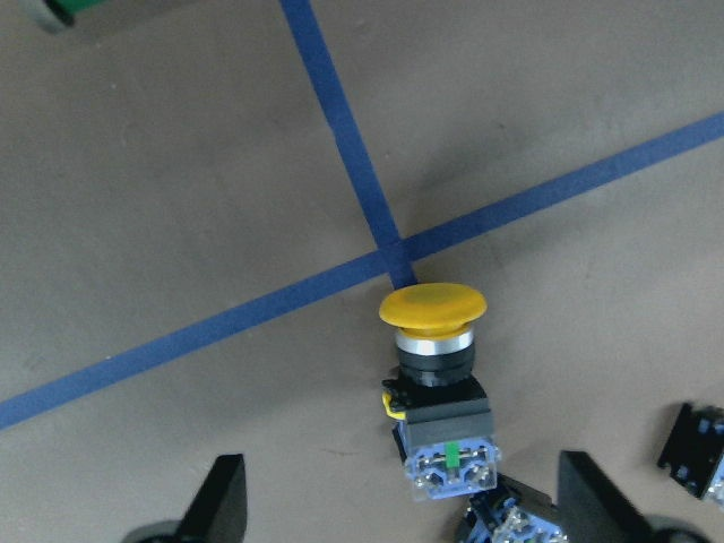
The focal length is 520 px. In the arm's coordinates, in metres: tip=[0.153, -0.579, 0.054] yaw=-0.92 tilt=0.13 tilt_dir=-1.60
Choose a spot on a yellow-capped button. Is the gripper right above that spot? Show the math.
Yellow-capped button: at (428, 310)
Going straight down, the gripper lands at: (388, 410)
Gap right in the image ≈ 0.013 m
Gap up in the image ≈ 0.040 m
Image right, in the arm's axes = (cos(yaw), sin(yaw)) = (cos(-0.92), sin(-0.92)) = (0.606, -0.796)
Image up, in the arm's axes = (-sin(yaw), cos(yaw)) = (0.796, 0.606)
Move = gap right × image right + gap up × image up = 0.013 × (0.606, -0.796) + 0.040 × (0.796, 0.606) = (0.040, 0.014) m
Target = tip + move = (0.153, -0.579) + (0.040, 0.014) = (0.193, -0.565) m
Length of the move = √(0.040² + 0.014²) = 0.042 m
Lined up (within 0.02 m)? 0.042 ≥ 0.02, so no
